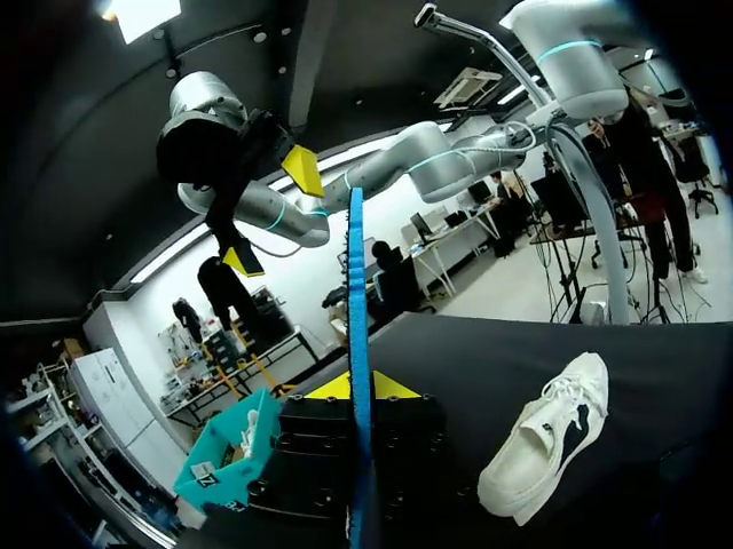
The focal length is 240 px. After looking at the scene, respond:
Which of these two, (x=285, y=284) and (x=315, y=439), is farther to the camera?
(x=285, y=284)

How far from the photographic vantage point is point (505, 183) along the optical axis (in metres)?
3.240

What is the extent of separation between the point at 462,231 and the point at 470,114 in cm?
245.0

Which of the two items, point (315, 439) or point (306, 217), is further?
point (306, 217)

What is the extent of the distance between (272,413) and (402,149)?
77.4 cm

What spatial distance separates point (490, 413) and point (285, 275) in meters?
3.125

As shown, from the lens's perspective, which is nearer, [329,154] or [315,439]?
[315,439]

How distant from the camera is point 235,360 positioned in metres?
2.530

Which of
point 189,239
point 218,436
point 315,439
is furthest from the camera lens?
point 189,239

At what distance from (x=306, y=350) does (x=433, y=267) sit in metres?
2.271

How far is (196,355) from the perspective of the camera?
8.855 ft

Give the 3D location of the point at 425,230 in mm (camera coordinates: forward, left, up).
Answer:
(3409, -889, 732)

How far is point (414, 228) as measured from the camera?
366.5 centimetres

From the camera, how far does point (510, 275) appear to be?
260.3 cm

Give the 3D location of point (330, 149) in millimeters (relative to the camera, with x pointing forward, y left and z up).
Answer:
(3055, 486, 1867)

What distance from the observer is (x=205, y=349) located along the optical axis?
7.511ft

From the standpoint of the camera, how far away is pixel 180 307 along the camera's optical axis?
209.3 centimetres

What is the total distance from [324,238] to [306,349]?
286.6cm

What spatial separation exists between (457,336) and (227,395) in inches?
137.31

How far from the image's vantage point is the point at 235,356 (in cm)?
253.8

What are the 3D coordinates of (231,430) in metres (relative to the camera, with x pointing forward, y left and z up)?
(0.650, 0.478, -0.541)

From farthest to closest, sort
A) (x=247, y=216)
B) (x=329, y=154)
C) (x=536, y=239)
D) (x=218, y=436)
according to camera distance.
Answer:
(x=329, y=154) > (x=536, y=239) > (x=218, y=436) > (x=247, y=216)

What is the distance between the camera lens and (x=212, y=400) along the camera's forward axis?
2752mm
